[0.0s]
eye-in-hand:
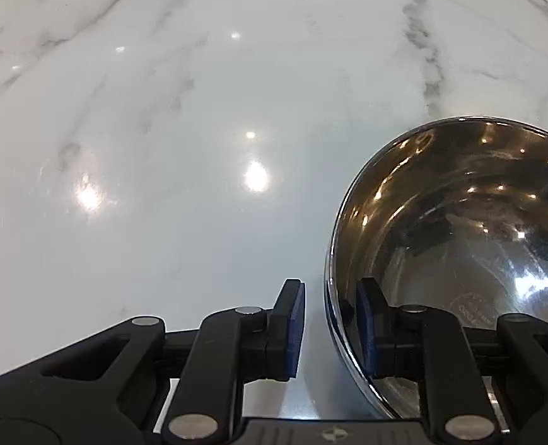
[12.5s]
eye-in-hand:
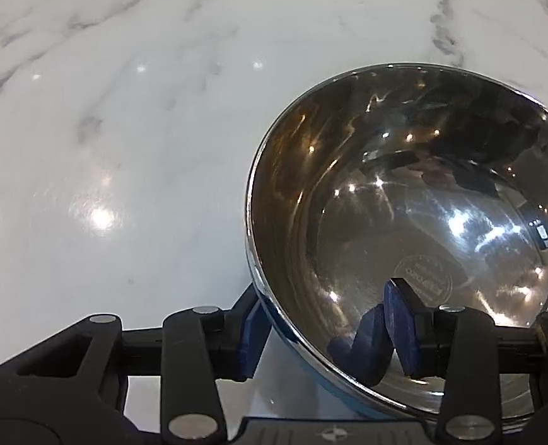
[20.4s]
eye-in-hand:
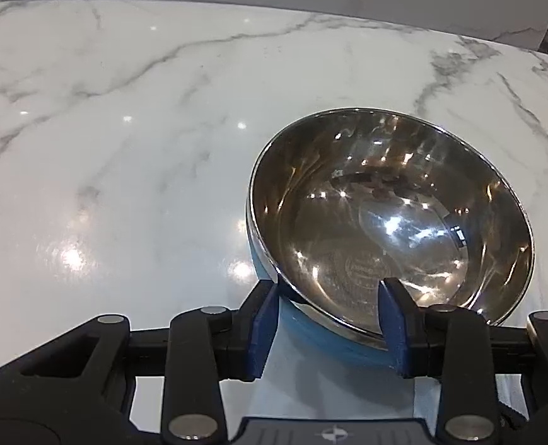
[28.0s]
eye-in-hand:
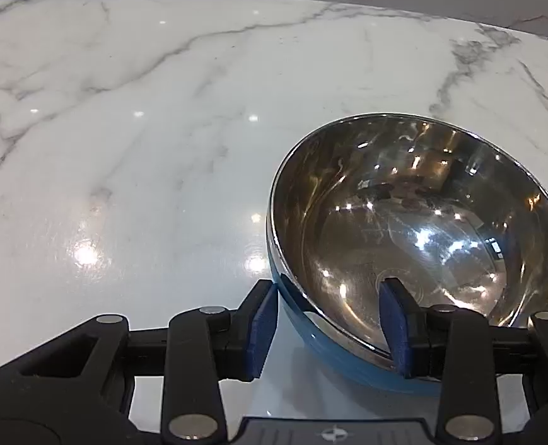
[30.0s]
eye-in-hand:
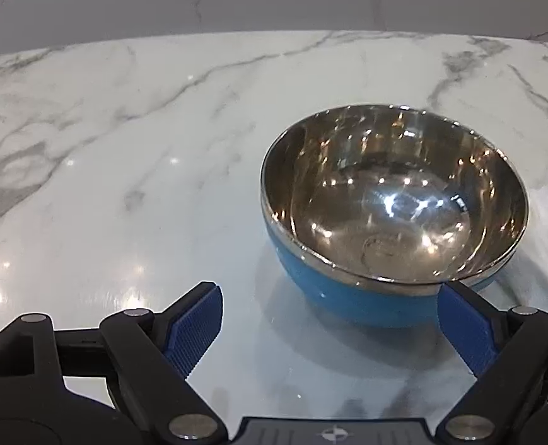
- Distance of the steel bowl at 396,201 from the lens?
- roughly 24.8 cm
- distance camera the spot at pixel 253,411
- roughly 20.8 cm
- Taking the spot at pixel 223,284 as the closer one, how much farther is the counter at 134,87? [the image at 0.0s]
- roughly 5.7 cm
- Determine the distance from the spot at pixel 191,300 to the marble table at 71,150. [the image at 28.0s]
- roughly 13.2 cm
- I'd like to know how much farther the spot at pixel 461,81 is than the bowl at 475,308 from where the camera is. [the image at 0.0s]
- roughly 9.5 cm
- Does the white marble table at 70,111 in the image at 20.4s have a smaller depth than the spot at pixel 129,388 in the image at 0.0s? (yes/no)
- no
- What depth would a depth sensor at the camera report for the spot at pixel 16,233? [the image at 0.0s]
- roughly 21.6 cm
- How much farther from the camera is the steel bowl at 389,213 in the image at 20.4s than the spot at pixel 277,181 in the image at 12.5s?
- 6.2 cm
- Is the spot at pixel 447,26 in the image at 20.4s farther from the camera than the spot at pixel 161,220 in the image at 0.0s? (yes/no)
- yes
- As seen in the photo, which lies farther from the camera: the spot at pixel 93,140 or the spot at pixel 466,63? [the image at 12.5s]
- the spot at pixel 466,63
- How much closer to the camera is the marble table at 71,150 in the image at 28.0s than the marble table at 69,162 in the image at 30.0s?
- 6.4 cm
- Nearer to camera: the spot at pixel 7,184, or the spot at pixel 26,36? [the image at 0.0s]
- the spot at pixel 7,184
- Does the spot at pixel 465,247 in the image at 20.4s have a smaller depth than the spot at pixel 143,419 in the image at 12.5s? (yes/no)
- no
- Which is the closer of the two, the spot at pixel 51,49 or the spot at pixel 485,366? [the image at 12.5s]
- the spot at pixel 485,366
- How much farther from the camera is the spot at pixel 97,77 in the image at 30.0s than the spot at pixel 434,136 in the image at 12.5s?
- 26.3 cm
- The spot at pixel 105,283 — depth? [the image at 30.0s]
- roughly 26.1 cm
